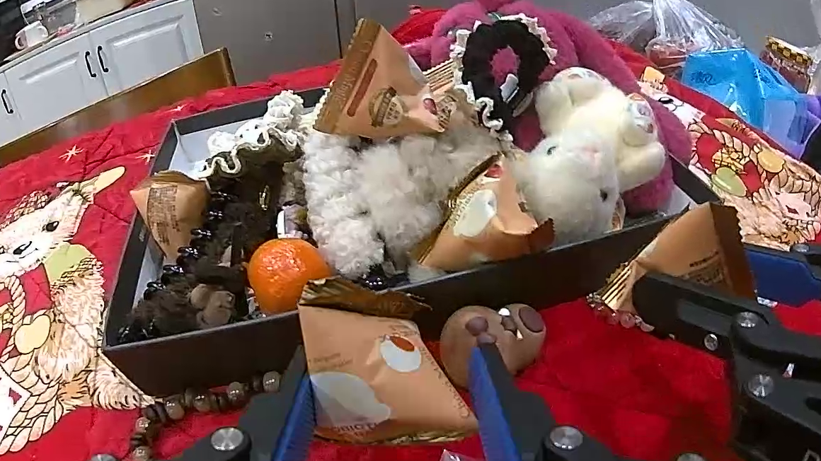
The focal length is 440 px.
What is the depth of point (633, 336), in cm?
18.1
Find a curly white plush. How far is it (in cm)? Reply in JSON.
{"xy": [374, 186], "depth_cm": 18.5}
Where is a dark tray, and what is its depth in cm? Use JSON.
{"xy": [280, 342], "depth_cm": 16.2}
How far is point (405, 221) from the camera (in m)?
0.182
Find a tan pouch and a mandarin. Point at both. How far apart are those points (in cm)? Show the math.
Tan pouch: pixel (379, 378), depth: about 10.2 cm
Mandarin: pixel (286, 273), depth: about 16.9 cm
Offset across the image: about 4.5 cm
Depth offset = 16.9 - 10.2 = 6.7 cm
Distance = sqrt(offset across the image^2 + depth offset^2) = sqrt(4.5^2 + 6.7^2) = 8.1 cm
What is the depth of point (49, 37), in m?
1.169
